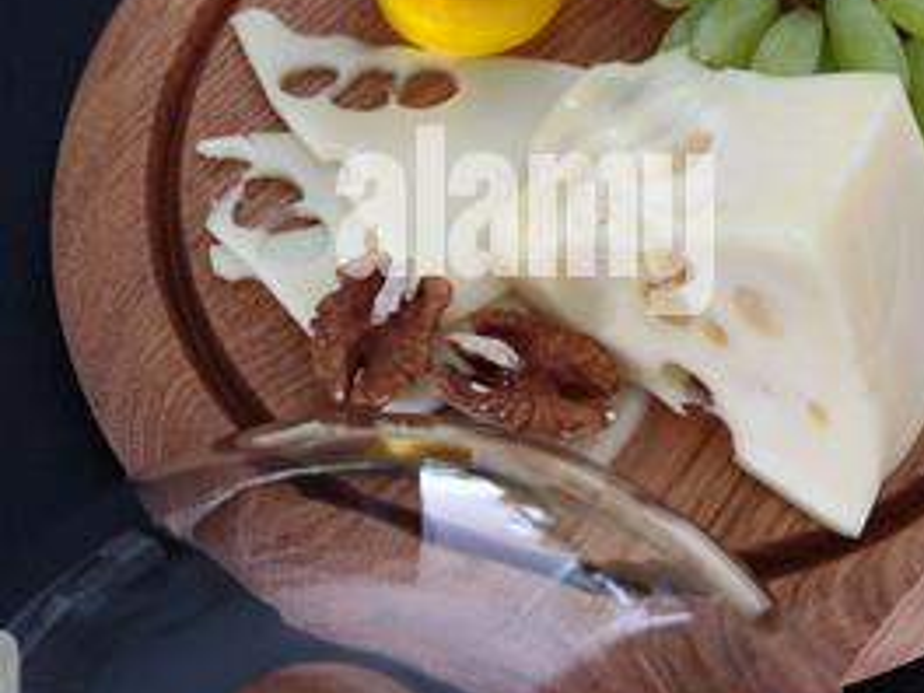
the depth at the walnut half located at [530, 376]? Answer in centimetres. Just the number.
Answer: 74.5
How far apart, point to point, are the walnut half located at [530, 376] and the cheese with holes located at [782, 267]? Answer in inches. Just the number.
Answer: 2.7
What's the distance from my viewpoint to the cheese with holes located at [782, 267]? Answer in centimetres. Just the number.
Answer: 71.3
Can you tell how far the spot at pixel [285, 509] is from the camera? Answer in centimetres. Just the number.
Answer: 73.2
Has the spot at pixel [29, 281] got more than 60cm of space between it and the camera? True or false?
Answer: true
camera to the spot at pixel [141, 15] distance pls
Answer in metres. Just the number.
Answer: 0.818
